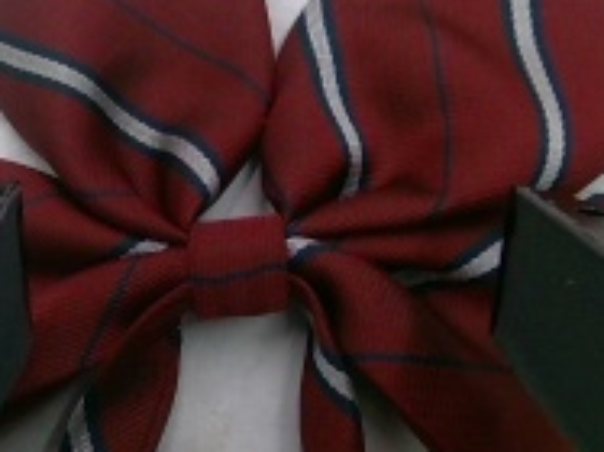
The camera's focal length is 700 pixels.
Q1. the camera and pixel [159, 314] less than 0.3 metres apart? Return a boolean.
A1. True

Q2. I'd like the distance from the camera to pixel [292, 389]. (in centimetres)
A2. 12.2 centimetres.

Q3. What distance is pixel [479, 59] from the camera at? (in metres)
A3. Roughly 0.122 metres.

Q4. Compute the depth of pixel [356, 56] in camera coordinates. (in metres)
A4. I'd estimate 0.130 metres.

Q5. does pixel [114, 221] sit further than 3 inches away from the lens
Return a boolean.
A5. True

